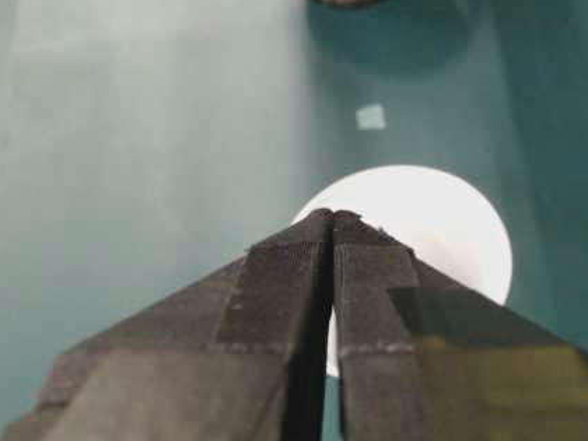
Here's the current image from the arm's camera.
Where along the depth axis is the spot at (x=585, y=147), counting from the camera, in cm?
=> 36.7 cm
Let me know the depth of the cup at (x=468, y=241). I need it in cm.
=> 34.1 cm
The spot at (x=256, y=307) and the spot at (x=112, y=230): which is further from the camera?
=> the spot at (x=112, y=230)
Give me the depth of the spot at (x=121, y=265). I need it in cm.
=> 38.8 cm
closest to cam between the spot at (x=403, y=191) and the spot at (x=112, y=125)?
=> the spot at (x=403, y=191)
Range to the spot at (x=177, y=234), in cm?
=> 39.0 cm
